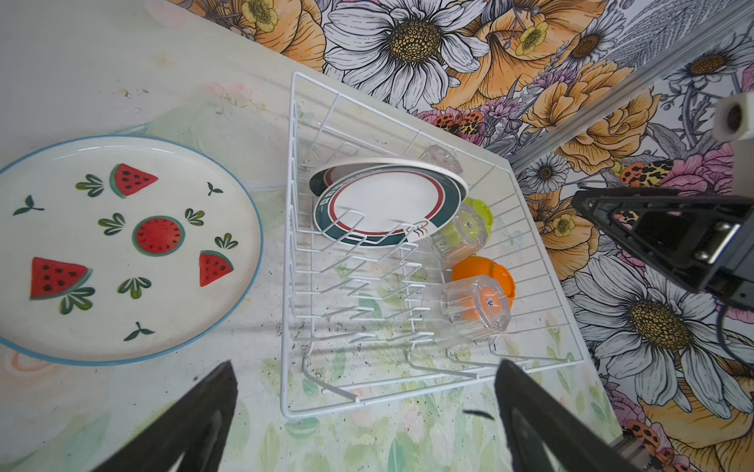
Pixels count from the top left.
Prompt: For a robot that picked up the watermelon plate at (123, 244), which way would it carry it to reach the dish rack at (359, 295), left or right in the frame?
(A) left
(B) right
Response: (B) right

Prompt: Could you check if the leaning teal-and-red plate at (388, 209) is to the left or right of the watermelon plate at (123, 244) in this image?
(A) left
(B) right
Response: (B) right

Prompt: The dish rack at (359, 295) doesn't move. Which direction in the frame, up or down, does the leaning teal-and-red plate at (388, 209) have to travel to reach it?
(A) up
(B) down
Response: (B) down

Prompt: Relative to where the dish rack at (359, 295) is, is the watermelon plate at (123, 244) closer to the lens or farther from it?
(A) closer
(B) farther
Response: (A) closer

